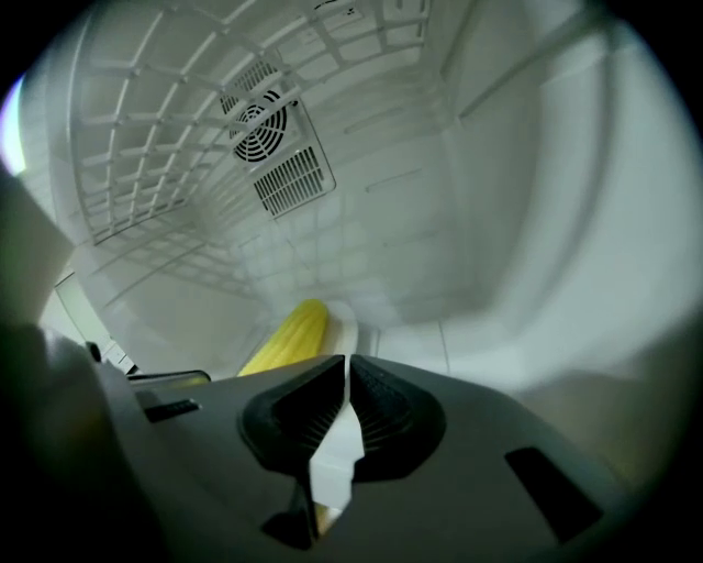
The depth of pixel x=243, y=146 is 12.6 centimetres.
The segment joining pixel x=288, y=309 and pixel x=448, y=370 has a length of 24.2 centimetres.
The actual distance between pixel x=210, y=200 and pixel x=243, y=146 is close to 11.3 centimetres.
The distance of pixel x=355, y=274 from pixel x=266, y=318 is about 20.2 centimetres.
